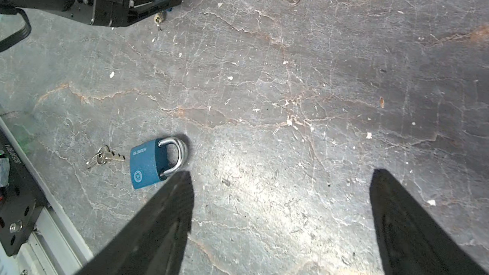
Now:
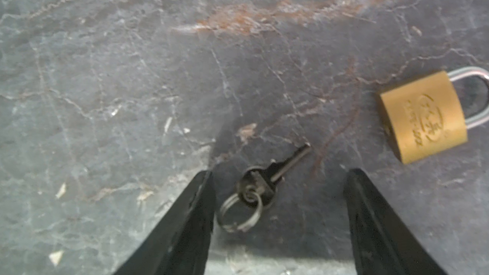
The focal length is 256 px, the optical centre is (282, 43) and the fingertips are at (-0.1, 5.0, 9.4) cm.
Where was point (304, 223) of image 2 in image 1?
[306, 15]
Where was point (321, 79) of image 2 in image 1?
out of view
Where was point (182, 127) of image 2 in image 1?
out of view
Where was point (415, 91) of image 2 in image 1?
out of view
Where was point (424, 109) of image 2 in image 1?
out of view
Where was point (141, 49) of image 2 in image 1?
out of view
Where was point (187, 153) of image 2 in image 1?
out of view
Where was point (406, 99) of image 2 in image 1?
out of view
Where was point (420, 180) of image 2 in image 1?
[359, 10]
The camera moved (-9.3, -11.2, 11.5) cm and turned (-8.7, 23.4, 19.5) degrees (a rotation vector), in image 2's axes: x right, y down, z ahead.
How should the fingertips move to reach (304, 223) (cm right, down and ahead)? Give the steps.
In image 1: (306, 15)
Lens distortion: small
Corrected for the turn = (306, 15) rotated by (8.7, -23.4, -19.5) degrees = (180, -16)
Parallax in y = -16 - 223 = -239 px
Pixels from centre = -16 - 43 = -59 px
Depth = (focal length * move down - pixels from centre * move ahead) / parallax = (256 * (-11.2) - (-59) * 11.5) / (-239) = (-2867.2 - (-678.5)) / (-239) = -2188.7 / (-239) = 9.2 cm
Right of the camera ~ 0.8 cm
Down from the camera ~ 6.0 cm
Offset = (right, down, depth) - fingertips = (0.8, 6.0, 9.2) - (-0.1, 5.0, 9.4) = (0.9, 1.0, -0.2) cm
If I closed now, would that point be between the fingertips? yes
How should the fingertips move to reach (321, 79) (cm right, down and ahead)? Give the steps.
In image 1: out of view, so can't triangulate
Estimated depth ~ 9.9 cm
Right of the camera = (x - centre x) * depth / focal length = (321 - 282) * 9.9 / 256 = 1.5 cm
Down from the camera = (y - centre y) * depth / focal length = (79 - 43) * 9.9 / 256 = 1.4 cm
Offset = (right, down, depth) - fingertips = (1.5, 1.4, 9.9) - (-0.1, 5.0, 9.4) = (1.6, -3.6, 0.5) cm
If I closed now, would that point be between the fingertips? no
